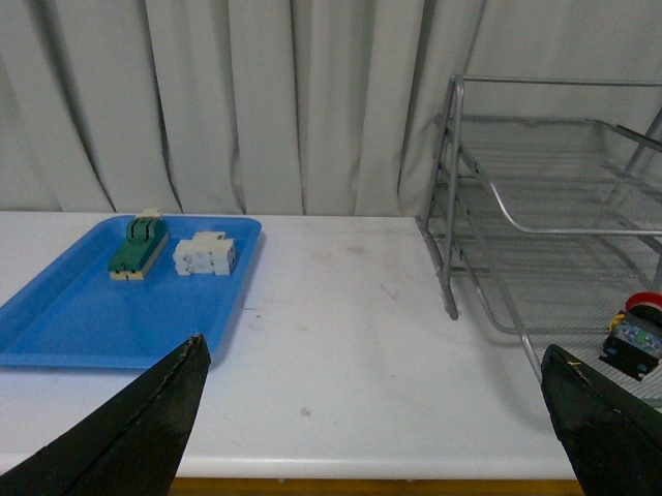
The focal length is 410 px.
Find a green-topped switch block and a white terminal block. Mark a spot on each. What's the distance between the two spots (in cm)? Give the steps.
Green-topped switch block: pixel (138, 245), depth ≈ 60.1 cm
White terminal block: pixel (206, 253), depth ≈ 57.7 cm
Offset across the image ≈ 10.9 cm
Depth offset = 60.1 - 57.7 = 2.4 cm
Total distance = √(offset across the image² + depth offset²) = √(10.9² + 2.4²) = 11.2 cm
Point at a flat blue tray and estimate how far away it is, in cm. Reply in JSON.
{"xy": [93, 309], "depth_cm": 52.5}
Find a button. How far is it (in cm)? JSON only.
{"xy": [636, 336], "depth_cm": 33.1}
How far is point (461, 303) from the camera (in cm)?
54.8
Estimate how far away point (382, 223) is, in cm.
75.2
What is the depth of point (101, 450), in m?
0.064
